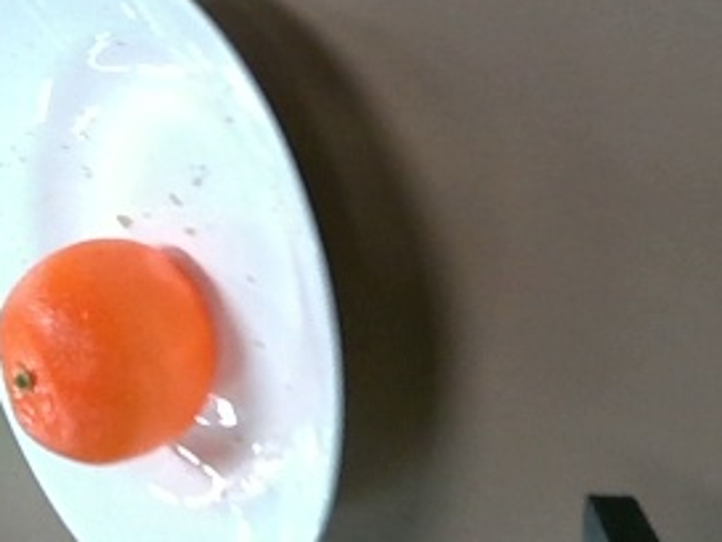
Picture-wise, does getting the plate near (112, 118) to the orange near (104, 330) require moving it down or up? down
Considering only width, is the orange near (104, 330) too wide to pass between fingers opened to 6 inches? nope
